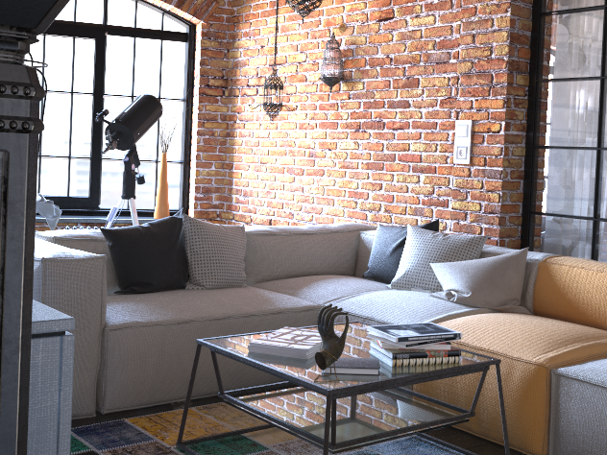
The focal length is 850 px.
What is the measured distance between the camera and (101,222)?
22.0 feet

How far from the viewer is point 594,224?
4.43 m

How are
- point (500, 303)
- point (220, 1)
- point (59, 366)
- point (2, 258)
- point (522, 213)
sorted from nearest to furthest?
1. point (2, 258)
2. point (59, 366)
3. point (500, 303)
4. point (522, 213)
5. point (220, 1)

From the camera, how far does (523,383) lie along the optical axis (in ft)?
10.4

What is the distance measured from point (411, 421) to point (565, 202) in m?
2.14

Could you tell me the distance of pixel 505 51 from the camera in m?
4.64

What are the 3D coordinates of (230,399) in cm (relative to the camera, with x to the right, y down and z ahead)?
(-25, 60, 304)

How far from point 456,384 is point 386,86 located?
254 cm

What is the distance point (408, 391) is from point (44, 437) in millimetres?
2149

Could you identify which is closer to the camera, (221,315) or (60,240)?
(221,315)

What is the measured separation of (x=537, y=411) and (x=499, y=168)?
188cm

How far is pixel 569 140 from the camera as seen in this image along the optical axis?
456 centimetres

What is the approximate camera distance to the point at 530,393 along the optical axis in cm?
314

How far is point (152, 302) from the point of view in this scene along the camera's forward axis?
3.88 meters

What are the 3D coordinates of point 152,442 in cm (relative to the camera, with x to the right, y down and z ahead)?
(-55, 78, 321)

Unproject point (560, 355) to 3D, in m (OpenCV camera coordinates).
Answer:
(0.97, 0.49, 3.20)

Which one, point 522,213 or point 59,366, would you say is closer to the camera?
point 59,366

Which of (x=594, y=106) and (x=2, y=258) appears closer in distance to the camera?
(x=2, y=258)

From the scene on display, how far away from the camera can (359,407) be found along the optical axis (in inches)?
120

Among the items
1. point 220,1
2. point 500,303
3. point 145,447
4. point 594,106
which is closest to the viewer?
point 145,447

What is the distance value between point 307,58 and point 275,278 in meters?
2.01

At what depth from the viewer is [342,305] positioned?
4.11m

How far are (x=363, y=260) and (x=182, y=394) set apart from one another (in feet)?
5.58
